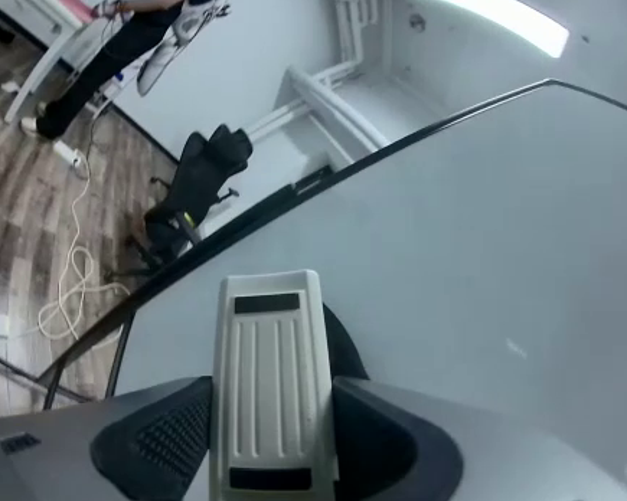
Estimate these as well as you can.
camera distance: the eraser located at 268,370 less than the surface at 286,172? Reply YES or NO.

YES.

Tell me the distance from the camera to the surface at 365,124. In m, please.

1.69 metres.

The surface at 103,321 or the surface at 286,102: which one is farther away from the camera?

The surface at 286,102.

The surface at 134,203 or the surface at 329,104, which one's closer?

The surface at 134,203.

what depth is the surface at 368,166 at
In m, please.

0.26 metres.

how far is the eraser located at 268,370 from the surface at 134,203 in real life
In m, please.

2.00 metres.

